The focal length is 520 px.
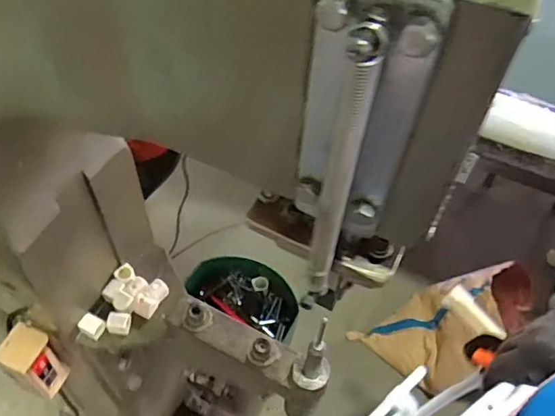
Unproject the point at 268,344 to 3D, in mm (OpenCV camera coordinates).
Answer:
(-10, 140, 537)

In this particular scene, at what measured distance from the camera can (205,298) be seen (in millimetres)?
686

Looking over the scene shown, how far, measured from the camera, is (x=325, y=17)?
156 mm

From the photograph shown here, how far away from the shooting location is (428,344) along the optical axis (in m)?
1.465

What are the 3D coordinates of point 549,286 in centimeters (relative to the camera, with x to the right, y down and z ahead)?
(89.2, 25.7, 175.8)

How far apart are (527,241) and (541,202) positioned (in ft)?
0.610

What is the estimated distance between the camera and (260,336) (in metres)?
0.549

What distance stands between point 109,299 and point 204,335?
0.130 metres

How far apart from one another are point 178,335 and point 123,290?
9.0 centimetres

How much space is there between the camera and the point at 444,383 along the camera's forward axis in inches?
52.12

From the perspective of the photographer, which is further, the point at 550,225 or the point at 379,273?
the point at 550,225

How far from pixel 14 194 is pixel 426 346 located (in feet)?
4.186

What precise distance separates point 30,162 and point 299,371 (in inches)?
12.18

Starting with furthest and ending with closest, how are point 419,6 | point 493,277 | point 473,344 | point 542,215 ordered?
point 542,215 → point 493,277 → point 473,344 → point 419,6

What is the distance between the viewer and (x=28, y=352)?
0.580 metres

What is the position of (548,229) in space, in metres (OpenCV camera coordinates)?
(0.947, 0.077, 1.871)

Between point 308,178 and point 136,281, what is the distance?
1.440 feet

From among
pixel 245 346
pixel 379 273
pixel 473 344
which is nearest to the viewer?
pixel 379 273

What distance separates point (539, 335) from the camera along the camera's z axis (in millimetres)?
445

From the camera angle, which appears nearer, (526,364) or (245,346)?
(526,364)

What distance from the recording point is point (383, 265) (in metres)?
0.256

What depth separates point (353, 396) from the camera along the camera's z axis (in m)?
1.470

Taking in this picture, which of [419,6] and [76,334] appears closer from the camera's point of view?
[419,6]
